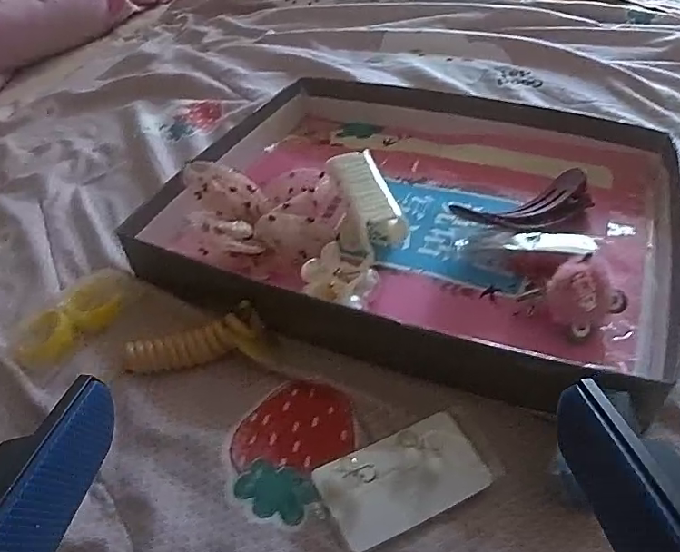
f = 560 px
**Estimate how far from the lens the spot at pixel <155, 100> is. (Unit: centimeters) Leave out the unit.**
53.8

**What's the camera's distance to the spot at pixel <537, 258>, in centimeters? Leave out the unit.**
28.6

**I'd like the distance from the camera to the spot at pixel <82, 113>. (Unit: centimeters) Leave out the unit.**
53.9

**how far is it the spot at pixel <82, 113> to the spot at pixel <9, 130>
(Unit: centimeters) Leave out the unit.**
9.5

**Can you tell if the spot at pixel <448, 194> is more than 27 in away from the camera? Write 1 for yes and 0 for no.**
0

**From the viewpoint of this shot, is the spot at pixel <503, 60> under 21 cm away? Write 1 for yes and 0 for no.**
0

